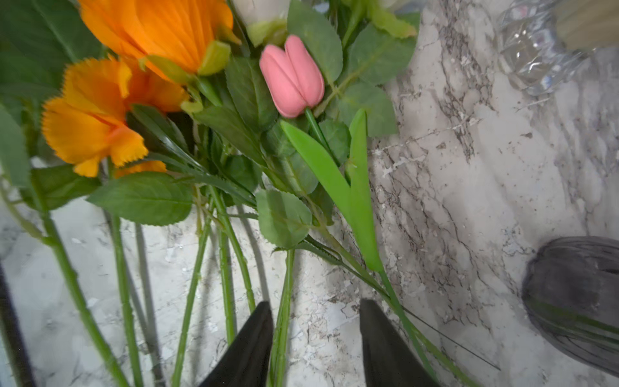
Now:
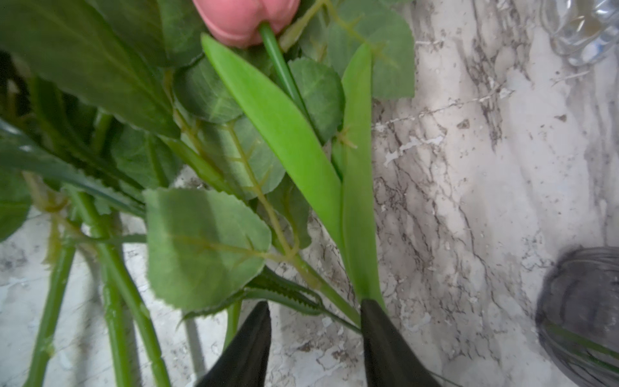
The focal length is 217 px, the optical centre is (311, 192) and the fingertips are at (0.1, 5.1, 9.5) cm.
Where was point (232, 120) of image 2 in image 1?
[289, 155]
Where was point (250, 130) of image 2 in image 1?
[298, 160]
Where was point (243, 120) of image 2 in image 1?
[295, 155]
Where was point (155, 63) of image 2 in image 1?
[254, 131]
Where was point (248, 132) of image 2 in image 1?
[297, 161]
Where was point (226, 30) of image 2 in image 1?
[288, 113]
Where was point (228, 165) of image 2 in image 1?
[287, 180]
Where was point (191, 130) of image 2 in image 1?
[268, 161]
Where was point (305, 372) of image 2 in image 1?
[333, 317]
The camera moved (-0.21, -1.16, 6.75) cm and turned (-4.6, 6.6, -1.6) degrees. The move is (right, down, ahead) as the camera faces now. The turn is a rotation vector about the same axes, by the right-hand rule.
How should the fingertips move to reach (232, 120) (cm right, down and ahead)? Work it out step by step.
Match in image 1: (289, 155)
Lens distortion: small
Corrected for the turn = (289, 155) rotated by (4.6, -6.6, 1.6) degrees = (264, 135)
Parallax in x = 264 − 232 = 32 px
Pixels from centre = 264 − 311 = -47 px
Depth = (focal length × move right − pixels from centre × move ahead) ÷ parallax = (217 × (-0.21) − (-47) × 6.75) ÷ 32 = (-45.57 − (-317.25)) ÷ 32 = 271.68 ÷ 32 = 8.5 cm
Right of the camera ≈ -3.1 cm
Down from the camera ≈ -2.6 cm
From the fingertips = (right, down, depth) − fingertips = (-3.1, -2.6, 8.5) − (0.1, 5.1, 9.5) = (-3.2, -7.7, -1.0) cm
Between the fingers? no
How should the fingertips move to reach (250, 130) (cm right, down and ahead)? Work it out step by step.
Match in image 1: (298, 160)
Lens distortion: small
Corrected for the turn = (298, 160) rotated by (4.6, -6.6, 1.6) degrees = (273, 141)
Parallax in x = 273 − 250 = 23 px
Pixels from centre = 273 − 311 = -38 px
Depth = (focal length × move right − pixels from centre × move ahead) ÷ parallax = (217 × (-0.21) − (-38) × 6.75) ÷ 23 = (-45.57 − (-256.5)) ÷ 23 = 210.93 ÷ 23 = 9.2 cm
Right of the camera ≈ -2.6 cm
Down from the camera ≈ -2.4 cm
From the fingertips = (right, down, depth) − fingertips = (-2.6, -2.4, 9.2) − (0.1, 5.1, 9.5) = (-2.7, -7.5, -0.3) cm
Between the fingers? no
